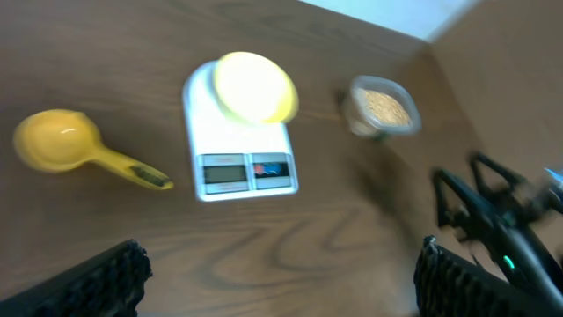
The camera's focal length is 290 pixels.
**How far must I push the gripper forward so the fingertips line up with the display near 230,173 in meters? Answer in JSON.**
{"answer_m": 0.274}

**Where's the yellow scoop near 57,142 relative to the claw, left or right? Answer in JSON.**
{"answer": "left"}

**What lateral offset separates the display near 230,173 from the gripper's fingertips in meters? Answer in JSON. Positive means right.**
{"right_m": -0.074}

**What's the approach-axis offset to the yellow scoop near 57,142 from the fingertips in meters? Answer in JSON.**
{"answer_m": 0.208}

